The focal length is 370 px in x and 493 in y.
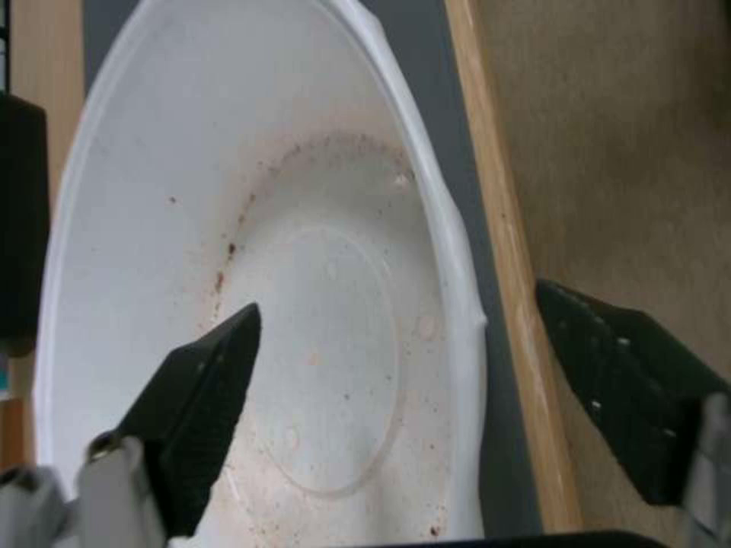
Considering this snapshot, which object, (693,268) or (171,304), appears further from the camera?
(693,268)

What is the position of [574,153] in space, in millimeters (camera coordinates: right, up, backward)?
(444, 195, -795)

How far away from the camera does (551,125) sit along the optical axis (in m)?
0.80

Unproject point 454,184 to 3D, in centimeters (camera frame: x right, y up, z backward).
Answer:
(4.4, 3.4, -18.8)

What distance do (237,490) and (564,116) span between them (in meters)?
0.82

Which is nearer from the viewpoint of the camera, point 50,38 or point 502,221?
point 502,221

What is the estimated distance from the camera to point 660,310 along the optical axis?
721 mm

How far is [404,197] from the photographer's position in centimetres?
20.0

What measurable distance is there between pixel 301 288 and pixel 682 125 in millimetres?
828

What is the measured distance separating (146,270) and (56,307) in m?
0.05

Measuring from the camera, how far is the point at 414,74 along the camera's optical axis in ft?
0.65

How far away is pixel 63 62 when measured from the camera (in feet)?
1.39

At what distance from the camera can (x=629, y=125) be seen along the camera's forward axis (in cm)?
74.6

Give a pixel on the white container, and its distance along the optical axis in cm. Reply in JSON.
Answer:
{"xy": [114, 228], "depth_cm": 23.9}

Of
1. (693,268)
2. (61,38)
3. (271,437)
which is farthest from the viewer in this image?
(693,268)

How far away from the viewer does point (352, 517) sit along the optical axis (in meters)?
0.22

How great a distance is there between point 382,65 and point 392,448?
0.14 meters

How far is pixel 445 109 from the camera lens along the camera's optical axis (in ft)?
0.62
